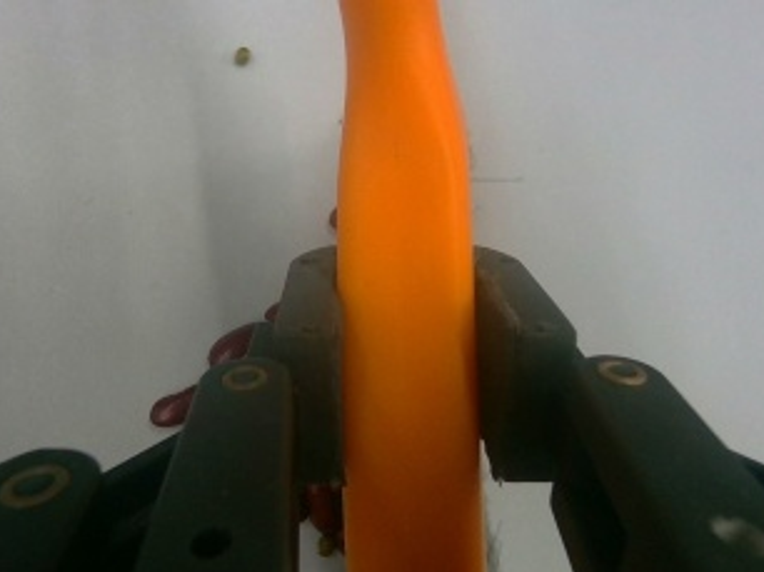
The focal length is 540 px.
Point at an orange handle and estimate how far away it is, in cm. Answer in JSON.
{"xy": [403, 231], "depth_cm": 8.2}
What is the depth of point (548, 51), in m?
0.181
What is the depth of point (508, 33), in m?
0.177
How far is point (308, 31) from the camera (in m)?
0.155
